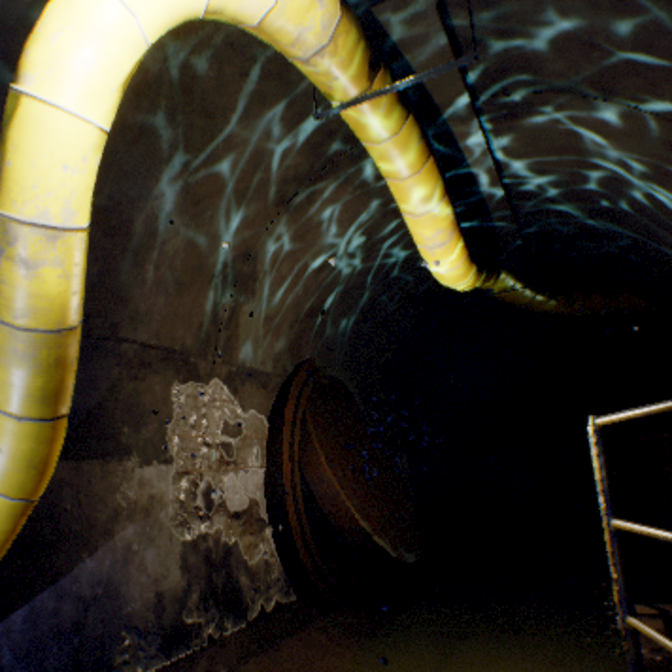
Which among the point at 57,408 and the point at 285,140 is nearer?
the point at 57,408

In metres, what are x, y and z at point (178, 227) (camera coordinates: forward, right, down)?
(4.73, -1.26, -0.83)

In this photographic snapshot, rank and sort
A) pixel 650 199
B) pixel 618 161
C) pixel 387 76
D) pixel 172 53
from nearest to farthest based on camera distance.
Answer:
pixel 172 53 → pixel 387 76 → pixel 618 161 → pixel 650 199

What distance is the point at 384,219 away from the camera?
6.84 m

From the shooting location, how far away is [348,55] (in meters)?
3.74

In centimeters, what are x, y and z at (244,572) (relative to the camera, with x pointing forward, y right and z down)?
(560, -91, 232)

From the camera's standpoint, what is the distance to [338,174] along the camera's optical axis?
18.7ft

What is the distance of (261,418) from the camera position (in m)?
6.40

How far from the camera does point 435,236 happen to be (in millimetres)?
5529

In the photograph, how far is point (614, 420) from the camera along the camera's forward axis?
291 centimetres

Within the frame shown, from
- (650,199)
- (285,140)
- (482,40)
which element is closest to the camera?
(482,40)

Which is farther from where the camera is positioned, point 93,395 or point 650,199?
point 650,199

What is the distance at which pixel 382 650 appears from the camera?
20.2ft

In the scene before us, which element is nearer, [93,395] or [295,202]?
[93,395]

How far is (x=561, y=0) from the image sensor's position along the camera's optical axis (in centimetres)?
388

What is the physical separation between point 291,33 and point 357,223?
3.26m

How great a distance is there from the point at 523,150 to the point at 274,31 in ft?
10.5

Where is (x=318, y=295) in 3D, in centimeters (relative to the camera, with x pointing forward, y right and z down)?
(708, -25, -43)

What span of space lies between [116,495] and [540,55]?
424 centimetres

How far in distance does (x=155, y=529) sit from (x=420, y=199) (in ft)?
11.1

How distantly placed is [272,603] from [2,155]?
498 centimetres

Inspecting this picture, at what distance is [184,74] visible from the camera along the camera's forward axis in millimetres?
4003

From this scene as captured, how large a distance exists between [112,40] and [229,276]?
3051 millimetres
